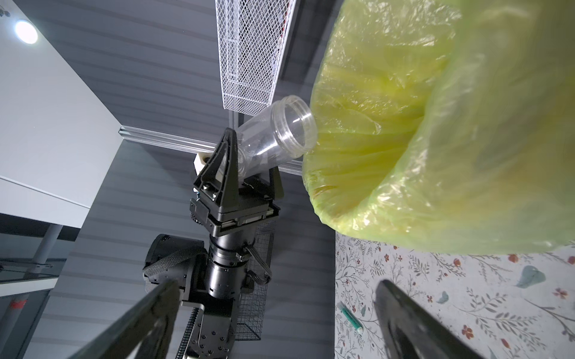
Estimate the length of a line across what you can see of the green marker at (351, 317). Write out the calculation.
Real span ~ 12.0 cm
Opposite edges: (339, 302), (362, 332)
Span in the image = sqrt((362 - 339)**2 + (332 - 302)**2) = 38 px
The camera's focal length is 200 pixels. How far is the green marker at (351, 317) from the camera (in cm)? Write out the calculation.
Distance = focal length * real span / span in the image = 200 * 12.0 / 38 = 63.2 cm
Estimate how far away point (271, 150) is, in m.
0.186
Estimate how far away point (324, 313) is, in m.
0.751
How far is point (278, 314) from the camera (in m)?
0.723
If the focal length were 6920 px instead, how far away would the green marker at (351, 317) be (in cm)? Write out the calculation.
Distance = focal length * real span / span in the image = 6920 * 12.0 / 38 = 2185.3 cm
